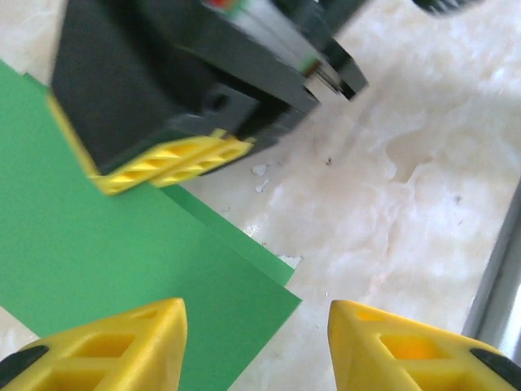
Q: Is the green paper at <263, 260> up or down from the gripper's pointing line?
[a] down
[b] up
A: [a] down
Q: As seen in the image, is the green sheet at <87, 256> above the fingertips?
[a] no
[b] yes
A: [b] yes
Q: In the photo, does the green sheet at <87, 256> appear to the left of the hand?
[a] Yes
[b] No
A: [a] Yes
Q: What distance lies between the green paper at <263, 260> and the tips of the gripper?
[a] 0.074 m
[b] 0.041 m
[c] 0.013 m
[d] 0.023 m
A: [a] 0.074 m
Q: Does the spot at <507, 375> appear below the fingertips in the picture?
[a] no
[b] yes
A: [b] yes
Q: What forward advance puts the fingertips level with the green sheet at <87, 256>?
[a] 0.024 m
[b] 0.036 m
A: [b] 0.036 m
